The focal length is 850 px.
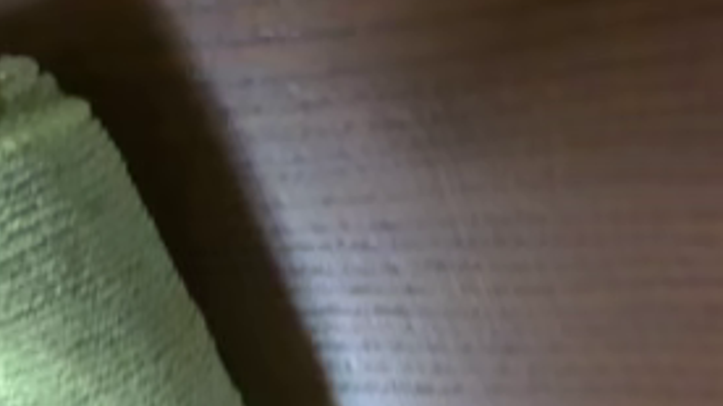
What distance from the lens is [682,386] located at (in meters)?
0.144

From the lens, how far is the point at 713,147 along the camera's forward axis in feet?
0.426

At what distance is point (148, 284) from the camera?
12.8 cm

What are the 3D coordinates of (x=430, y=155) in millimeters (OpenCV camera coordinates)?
(10, -7, 134)

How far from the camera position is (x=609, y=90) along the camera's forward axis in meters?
0.128

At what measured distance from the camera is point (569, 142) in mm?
131

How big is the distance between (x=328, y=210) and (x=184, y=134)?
2.6 cm

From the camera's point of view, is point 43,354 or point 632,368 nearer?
point 43,354

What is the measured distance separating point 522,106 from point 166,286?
0.060m

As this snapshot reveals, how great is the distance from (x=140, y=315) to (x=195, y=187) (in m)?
0.025

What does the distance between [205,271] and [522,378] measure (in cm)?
5.6

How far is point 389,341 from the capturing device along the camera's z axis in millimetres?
146

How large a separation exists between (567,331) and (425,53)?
50 mm

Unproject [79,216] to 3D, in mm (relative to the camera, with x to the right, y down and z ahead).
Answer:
(-40, 2, 117)

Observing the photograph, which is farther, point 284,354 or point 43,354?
point 284,354

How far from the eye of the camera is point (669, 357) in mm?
142

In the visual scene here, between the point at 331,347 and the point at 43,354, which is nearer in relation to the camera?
the point at 43,354

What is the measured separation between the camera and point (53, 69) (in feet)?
0.437

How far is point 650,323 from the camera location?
5.54 inches

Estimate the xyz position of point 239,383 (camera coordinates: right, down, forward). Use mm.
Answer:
(-22, 33, 152)

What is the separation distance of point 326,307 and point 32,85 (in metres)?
0.060
